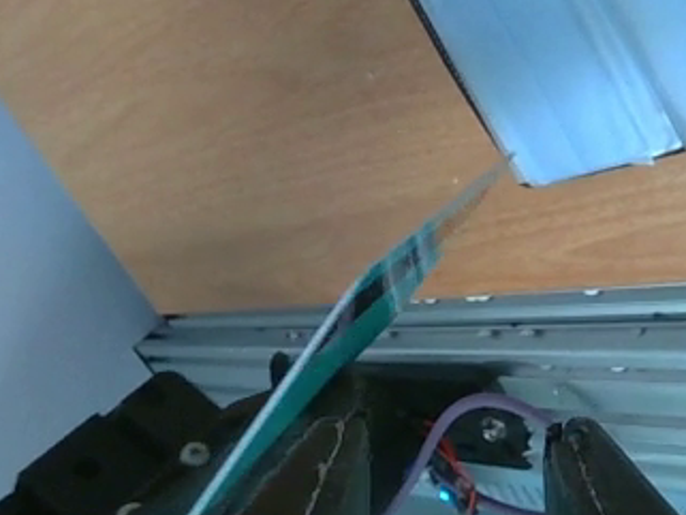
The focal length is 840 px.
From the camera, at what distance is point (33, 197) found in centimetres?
71.5

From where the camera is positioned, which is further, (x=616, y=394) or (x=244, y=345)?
(x=244, y=345)

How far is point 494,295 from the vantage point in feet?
1.38

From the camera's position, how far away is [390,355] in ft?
1.67

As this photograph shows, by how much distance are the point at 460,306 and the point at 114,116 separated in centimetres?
25.3

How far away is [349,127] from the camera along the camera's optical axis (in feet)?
1.32

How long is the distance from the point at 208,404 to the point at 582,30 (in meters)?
0.17

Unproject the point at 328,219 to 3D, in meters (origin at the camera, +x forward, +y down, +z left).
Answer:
(0.463, -0.021, 0.007)

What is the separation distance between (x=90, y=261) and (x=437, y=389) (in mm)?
373

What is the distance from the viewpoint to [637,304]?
36.4 cm

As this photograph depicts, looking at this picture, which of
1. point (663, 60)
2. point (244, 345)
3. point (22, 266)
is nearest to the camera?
point (663, 60)

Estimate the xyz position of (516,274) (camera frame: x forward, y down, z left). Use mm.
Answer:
(393, 8, -82)

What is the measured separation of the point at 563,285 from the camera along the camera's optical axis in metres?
0.38

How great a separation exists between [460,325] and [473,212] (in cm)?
9.6

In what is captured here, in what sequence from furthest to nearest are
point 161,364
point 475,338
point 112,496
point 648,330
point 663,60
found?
1. point 161,364
2. point 475,338
3. point 648,330
4. point 663,60
5. point 112,496

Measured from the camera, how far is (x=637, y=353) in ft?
1.23

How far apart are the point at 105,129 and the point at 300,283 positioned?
16.4 cm

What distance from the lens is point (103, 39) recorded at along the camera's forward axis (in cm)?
49.1

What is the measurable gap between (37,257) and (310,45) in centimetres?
41.6

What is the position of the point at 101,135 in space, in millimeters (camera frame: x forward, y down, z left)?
(566, -80, 156)

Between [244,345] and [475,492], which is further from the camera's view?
[244,345]

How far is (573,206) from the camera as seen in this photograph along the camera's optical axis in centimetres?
34.2

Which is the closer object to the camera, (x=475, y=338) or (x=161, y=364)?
(x=475, y=338)
